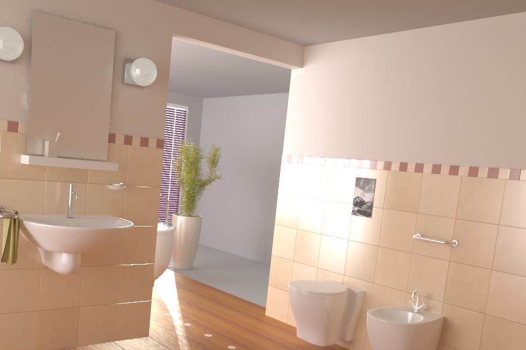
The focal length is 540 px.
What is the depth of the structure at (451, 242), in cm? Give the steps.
Endpoints: (413, 235), (457, 243)
Actual size ≈ 28.7 cm
Apparent size = √((457 − 413)² + (243 − 235)²) = 45 px
Distance = focal length × actual size / apparent size = 540 × 28.7 / 45 = 344.4 cm
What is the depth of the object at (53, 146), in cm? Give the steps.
Endpoints: (59, 132), (56, 157)
Actual size ≈ 15.0 cm
Apparent size = √((59 − 56)² + (157 − 132)²) = 25 px
Distance = focal length × actual size / apparent size = 540 × 15.0 / 25 = 324.0 cm
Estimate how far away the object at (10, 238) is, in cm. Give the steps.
Endpoints: (12, 218), (8, 264)
Actual size ≈ 25.3 cm
Apparent size = √((12 − 8)² + (264 − 218)²) = 46 px
Distance = focal length × actual size / apparent size = 540 × 25.3 / 46 = 297.0 cm
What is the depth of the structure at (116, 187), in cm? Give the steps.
Endpoints: (107, 186), (125, 186)
Actual size ≈ 12.1 cm
Apparent size = 125 − 107 = 18 px
Distance = focal length × actual size / apparent size = 540 × 12.1 / 18 = 363.0 cm
